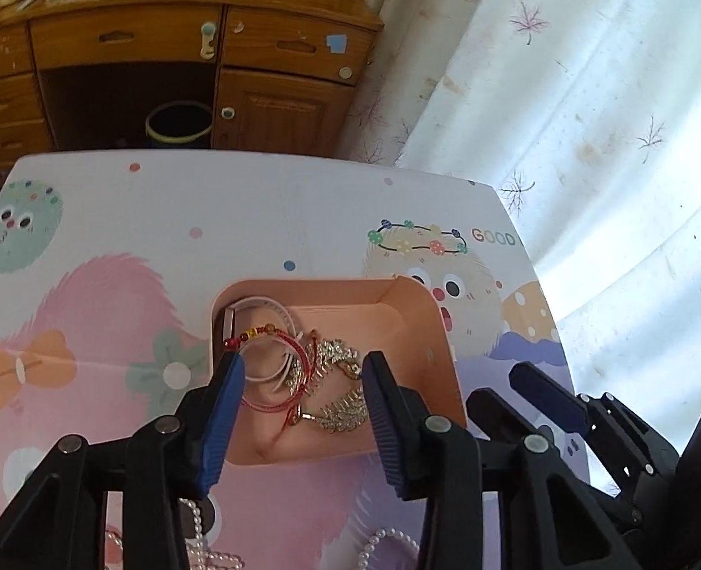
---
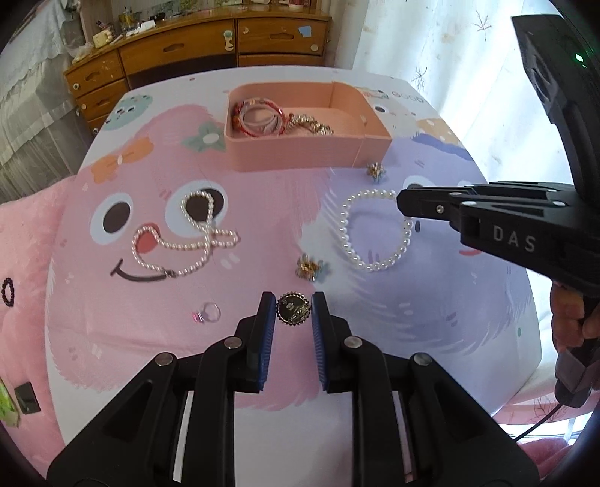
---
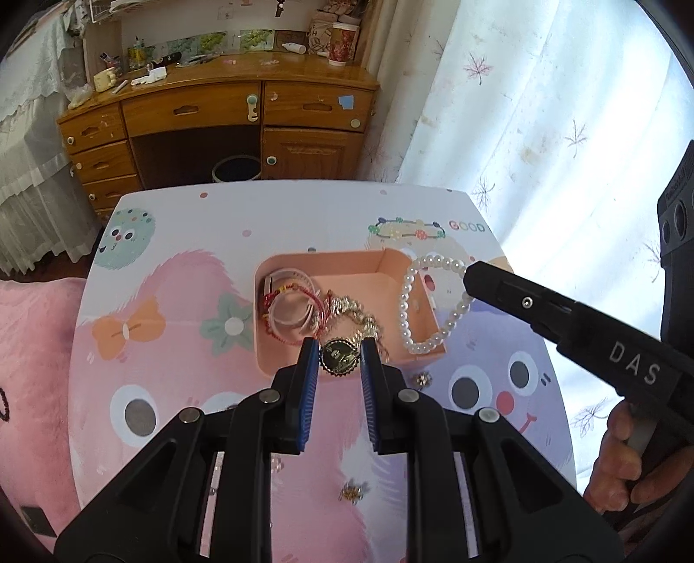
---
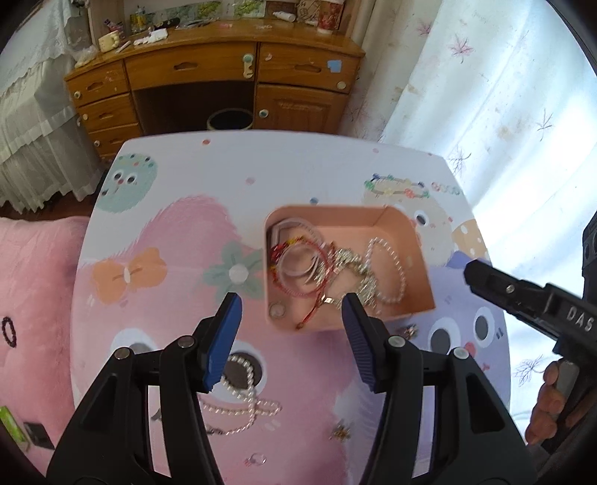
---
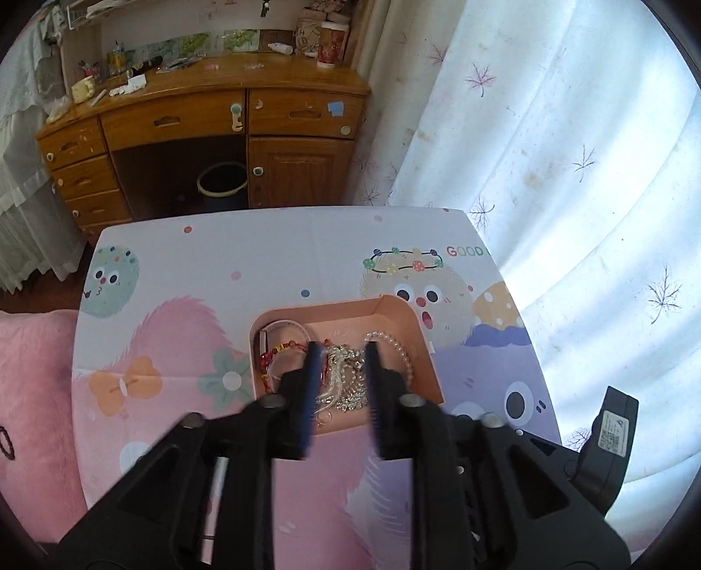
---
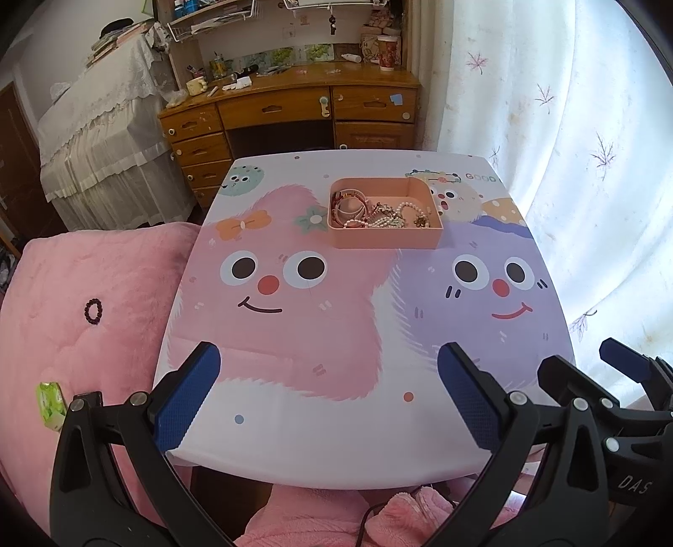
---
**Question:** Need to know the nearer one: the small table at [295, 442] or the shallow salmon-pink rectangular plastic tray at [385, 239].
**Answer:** the small table

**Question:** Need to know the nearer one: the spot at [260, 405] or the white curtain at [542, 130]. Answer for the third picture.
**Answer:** the spot at [260, 405]

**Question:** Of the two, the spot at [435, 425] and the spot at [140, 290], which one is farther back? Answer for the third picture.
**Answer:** the spot at [140, 290]

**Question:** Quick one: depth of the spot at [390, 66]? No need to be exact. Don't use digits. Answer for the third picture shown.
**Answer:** sixty-one centimetres

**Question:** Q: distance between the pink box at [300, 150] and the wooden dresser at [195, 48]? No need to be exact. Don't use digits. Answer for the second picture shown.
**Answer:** eighty-one centimetres

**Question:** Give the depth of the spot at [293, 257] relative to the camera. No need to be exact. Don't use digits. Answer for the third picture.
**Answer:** twenty-eight centimetres

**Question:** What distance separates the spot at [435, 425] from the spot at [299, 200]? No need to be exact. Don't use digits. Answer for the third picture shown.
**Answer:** thirty-seven centimetres

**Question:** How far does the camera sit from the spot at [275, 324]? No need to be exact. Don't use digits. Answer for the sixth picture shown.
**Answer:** thirty-five centimetres

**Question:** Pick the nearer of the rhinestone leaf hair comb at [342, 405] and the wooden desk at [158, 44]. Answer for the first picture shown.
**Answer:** the rhinestone leaf hair comb

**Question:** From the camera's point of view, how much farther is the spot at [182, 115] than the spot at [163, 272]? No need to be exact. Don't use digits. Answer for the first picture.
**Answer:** sixty-eight centimetres

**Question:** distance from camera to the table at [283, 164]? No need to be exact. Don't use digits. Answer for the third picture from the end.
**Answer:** thirty-three centimetres

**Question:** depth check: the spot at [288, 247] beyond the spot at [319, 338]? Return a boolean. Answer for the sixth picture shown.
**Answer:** true

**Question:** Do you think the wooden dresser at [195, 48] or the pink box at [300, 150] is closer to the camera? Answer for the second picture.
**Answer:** the pink box

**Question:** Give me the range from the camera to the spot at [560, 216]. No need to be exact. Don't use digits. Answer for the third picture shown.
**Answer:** twenty-eight centimetres

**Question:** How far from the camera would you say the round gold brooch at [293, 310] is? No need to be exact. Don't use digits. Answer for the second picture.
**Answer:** twelve centimetres

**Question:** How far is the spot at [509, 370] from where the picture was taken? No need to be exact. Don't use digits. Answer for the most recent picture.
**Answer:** twenty-seven centimetres

